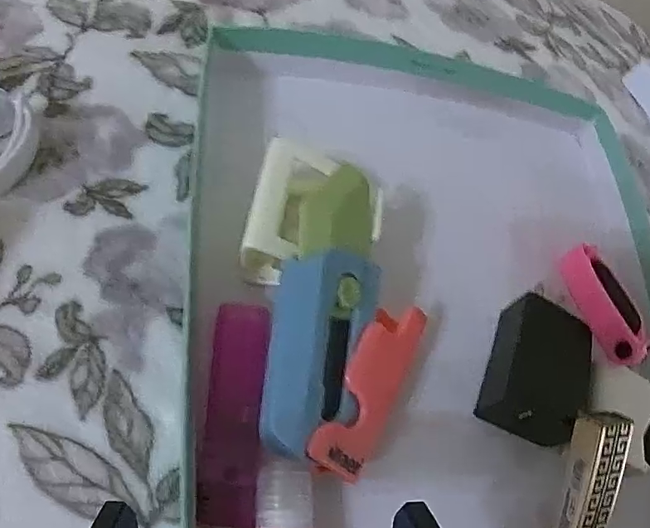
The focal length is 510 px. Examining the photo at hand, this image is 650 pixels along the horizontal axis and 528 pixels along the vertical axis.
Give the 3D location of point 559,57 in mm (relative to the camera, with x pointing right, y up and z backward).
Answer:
(181, 167, -342)

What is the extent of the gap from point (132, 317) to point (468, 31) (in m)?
0.288

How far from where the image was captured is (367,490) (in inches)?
6.85

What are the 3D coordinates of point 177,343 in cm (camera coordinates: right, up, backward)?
(-5.6, -2.9, -18.5)

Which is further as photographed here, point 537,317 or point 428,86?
point 428,86

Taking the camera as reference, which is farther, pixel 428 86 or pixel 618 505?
pixel 428 86

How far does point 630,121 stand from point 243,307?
13.27 inches

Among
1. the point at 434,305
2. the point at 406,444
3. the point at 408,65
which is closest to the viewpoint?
the point at 406,444

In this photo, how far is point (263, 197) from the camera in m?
0.183

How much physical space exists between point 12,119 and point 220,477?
18.9 centimetres

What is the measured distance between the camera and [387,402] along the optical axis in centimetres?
17.1

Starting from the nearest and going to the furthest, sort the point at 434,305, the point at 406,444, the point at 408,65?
the point at 406,444 < the point at 434,305 < the point at 408,65

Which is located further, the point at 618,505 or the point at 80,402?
the point at 618,505

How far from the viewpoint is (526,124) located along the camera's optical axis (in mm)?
285

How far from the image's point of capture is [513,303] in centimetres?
20.7

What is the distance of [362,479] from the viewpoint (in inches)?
6.90

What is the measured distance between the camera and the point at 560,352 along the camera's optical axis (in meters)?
0.189

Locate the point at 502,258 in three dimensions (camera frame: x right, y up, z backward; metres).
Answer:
(0.085, 0.006, -0.235)

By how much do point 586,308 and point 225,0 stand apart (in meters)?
0.256

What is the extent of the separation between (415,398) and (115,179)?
158mm

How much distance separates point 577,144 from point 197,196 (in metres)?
0.242

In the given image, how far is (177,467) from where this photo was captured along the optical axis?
0.165 meters

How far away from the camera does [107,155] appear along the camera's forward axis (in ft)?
0.705
